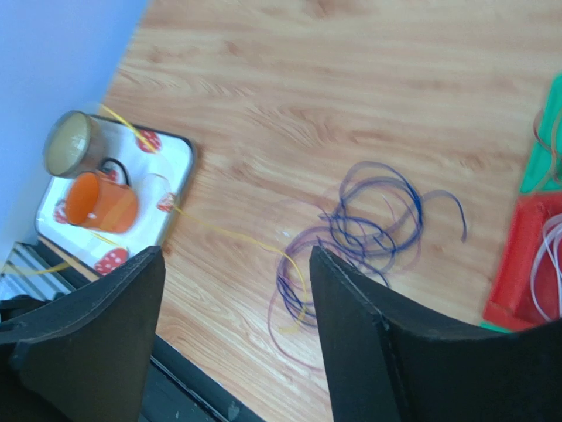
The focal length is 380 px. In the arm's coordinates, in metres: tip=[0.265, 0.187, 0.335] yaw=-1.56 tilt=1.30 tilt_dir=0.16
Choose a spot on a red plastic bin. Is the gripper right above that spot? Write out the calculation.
Red plastic bin: pixel (511, 312)
Where the gripper would land: (385, 318)
Gap right in the image ≈ 0.110 m
Gap up in the image ≈ -0.005 m
Image right, in the arm's axes = (cos(yaw), sin(yaw)) = (cos(-1.56), sin(-1.56)) = (0.011, -1.000)
Image up, in the arm's axes = (-sin(yaw), cos(yaw)) = (1.000, 0.011)
Move = gap right × image right + gap up × image up = 0.110 × (0.011, -1.000) + (-0.005) × (1.000, 0.011) = (-0.004, -0.110) m
New position = tip + move = (0.265, 0.187) + (-0.004, -0.110) = (0.261, 0.077) m
Distance to move = √((-0.004)² + (-0.110)²) = 0.110 m
Lined up (within 0.02 m)? 0.110 ≥ 0.02, so no
